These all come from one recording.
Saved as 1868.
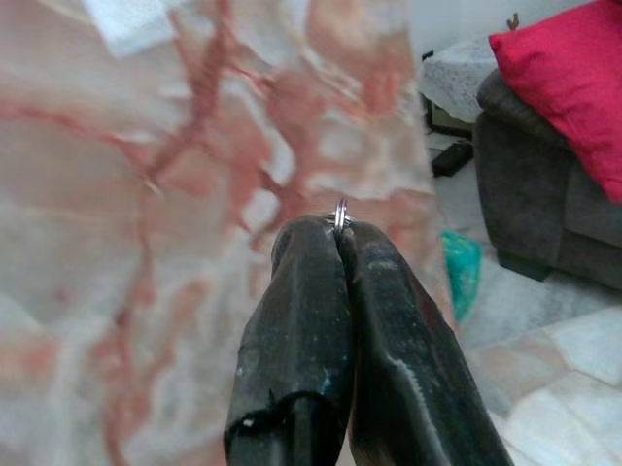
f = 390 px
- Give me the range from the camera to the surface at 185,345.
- roughly 0.241m
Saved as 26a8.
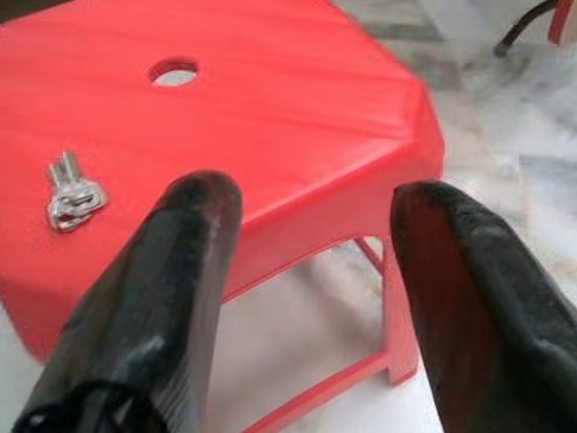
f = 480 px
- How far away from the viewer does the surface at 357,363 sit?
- roughly 0.517m
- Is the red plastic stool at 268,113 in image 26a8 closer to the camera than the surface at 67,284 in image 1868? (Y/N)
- N
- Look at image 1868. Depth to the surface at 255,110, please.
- roughly 0.229m
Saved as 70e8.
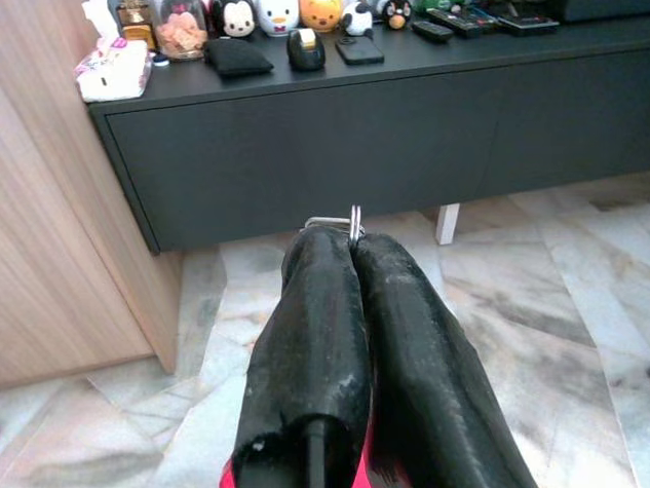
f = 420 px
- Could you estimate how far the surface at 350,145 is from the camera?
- roughly 0.846m
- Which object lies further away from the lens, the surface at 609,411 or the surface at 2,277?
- the surface at 609,411
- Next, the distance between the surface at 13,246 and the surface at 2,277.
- roughly 0.078m
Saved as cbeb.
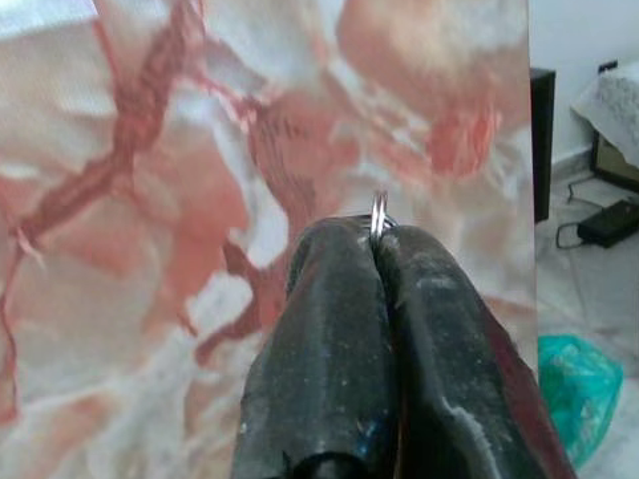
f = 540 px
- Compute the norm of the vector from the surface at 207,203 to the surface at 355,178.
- roughly 0.063m
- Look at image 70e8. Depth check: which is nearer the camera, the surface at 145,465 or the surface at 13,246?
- the surface at 13,246
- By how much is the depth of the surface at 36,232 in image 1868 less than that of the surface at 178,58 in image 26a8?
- 0.142m
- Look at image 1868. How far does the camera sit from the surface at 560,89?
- roughly 0.706m
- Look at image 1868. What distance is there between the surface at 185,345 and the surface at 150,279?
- roughly 0.052m
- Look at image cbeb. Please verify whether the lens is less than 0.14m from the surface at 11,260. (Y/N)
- N
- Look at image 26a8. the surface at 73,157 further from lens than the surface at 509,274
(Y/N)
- Y
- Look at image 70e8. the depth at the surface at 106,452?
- roughly 0.814m
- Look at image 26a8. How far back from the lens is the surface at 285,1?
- roughly 0.350m
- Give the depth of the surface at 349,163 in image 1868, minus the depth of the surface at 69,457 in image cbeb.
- 0.074m
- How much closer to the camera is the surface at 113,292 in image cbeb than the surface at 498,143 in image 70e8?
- 0.715m
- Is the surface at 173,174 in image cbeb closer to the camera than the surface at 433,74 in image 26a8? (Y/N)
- Y
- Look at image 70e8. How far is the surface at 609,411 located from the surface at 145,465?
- roughly 0.929m
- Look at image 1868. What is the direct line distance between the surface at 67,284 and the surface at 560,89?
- roughly 0.823m
